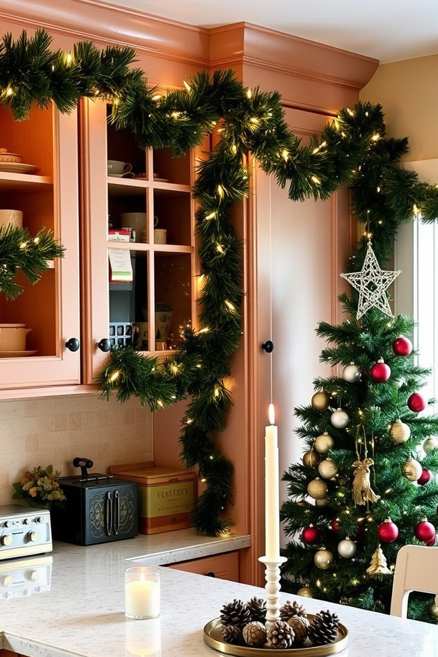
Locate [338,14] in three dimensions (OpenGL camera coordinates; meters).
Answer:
(0.37, 0.98, -3.16)

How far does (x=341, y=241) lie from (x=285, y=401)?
659 millimetres

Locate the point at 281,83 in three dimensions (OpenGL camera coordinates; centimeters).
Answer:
(21, 83, -341)

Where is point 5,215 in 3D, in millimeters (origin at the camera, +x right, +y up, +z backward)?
(-590, 313, -2765)

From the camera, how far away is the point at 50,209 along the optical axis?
2870 mm

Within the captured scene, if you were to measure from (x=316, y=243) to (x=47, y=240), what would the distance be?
1.19 m

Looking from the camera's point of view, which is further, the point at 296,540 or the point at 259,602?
the point at 296,540

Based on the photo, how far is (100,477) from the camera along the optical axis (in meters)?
3.30

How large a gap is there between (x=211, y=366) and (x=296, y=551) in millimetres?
663

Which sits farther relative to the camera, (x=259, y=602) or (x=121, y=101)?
(x=121, y=101)

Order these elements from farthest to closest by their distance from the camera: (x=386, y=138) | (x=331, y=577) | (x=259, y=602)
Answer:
(x=386, y=138)
(x=331, y=577)
(x=259, y=602)

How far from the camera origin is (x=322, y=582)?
3.13m

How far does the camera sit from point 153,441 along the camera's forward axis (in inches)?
144

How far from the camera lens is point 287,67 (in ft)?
11.2

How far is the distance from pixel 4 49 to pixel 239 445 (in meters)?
1.45

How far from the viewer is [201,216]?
3.27 m

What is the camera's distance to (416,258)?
3.68 m

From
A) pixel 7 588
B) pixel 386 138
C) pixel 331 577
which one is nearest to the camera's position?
pixel 7 588

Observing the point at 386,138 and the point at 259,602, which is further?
the point at 386,138

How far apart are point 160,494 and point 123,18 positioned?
152cm

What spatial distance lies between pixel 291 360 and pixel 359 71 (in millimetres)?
1105

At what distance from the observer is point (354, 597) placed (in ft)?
10.1

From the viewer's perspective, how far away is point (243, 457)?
3303 mm
